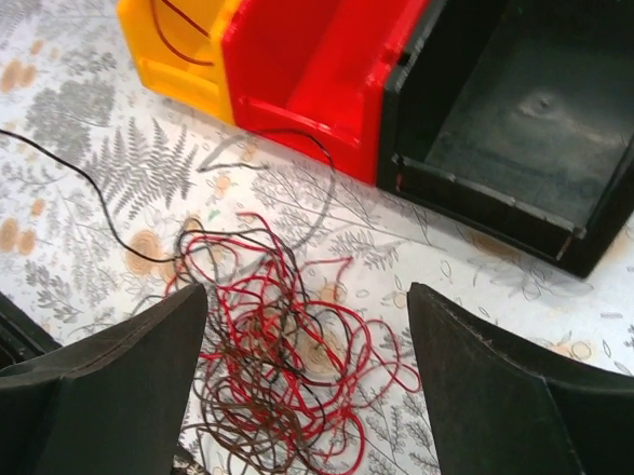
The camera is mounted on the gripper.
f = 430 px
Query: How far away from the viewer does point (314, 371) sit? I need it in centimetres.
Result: About 28.0 centimeters
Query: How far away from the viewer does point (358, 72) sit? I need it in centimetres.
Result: About 31.0 centimeters
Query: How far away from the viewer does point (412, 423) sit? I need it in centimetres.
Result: About 24.8 centimeters
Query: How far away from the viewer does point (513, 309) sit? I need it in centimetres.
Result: About 23.8 centimeters
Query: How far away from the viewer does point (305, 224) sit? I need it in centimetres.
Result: About 30.5 centimeters
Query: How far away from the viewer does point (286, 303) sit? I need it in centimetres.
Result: About 29.8 centimeters
